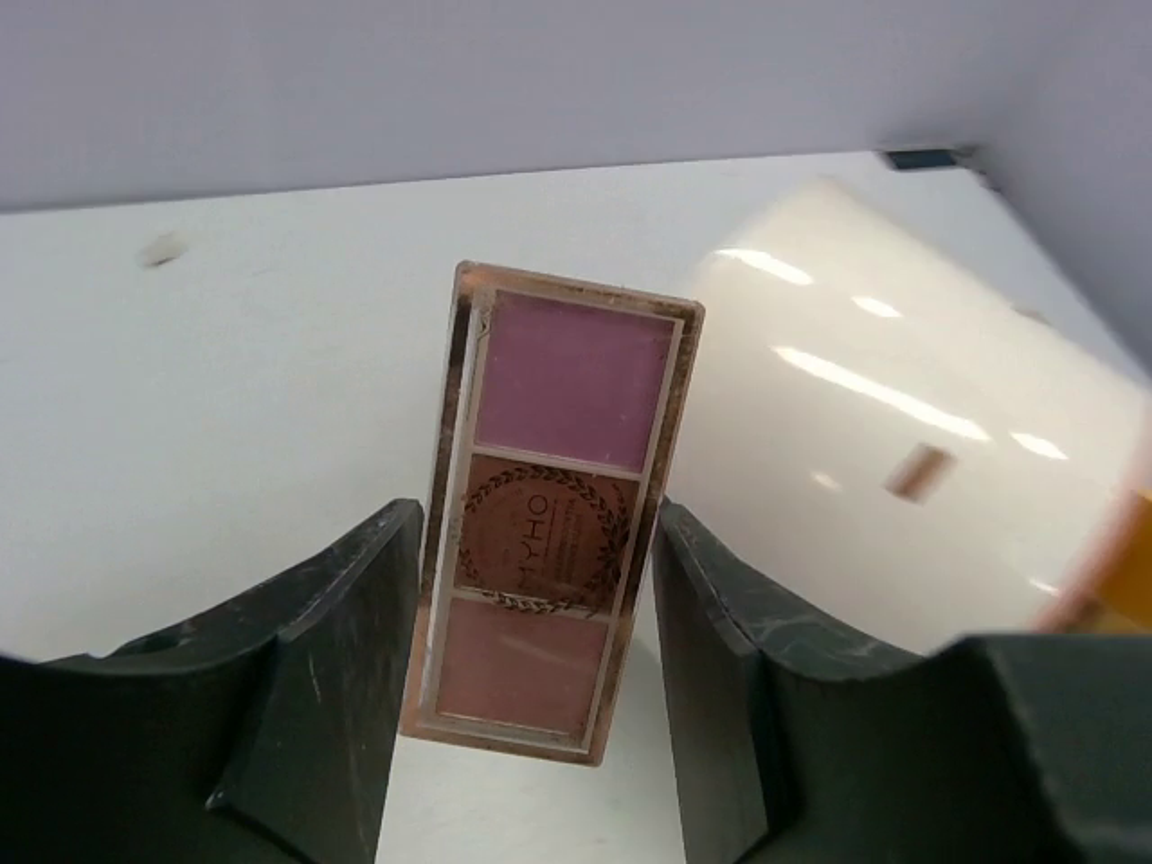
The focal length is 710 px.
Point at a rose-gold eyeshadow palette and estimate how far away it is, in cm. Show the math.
Pixel: (566, 382)
Edge pixels: (503, 751), (582, 283)
Size in the image = sqrt((582 - 503)^2 + (751 - 283)^2) = 475 px
True size: about 10.0 cm
Depth = focal length * true size / size in the image = 710 * 10.0 / 475 = 14.9 cm
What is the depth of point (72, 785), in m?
0.037
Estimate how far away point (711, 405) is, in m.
0.262
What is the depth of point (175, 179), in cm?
52.2
